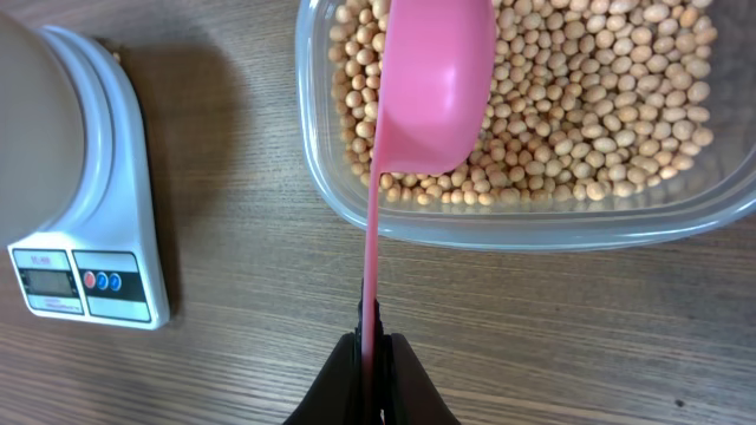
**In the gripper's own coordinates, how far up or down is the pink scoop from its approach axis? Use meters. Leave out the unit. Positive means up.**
0.062

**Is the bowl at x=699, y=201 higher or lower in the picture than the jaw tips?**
higher

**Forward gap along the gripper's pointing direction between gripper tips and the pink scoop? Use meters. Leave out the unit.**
0.053

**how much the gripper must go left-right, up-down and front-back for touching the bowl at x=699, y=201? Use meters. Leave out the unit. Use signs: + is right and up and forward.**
[0.099, 0.026, 0.035]

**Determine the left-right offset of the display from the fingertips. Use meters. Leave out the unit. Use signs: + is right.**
-0.264

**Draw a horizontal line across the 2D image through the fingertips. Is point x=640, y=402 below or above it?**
below

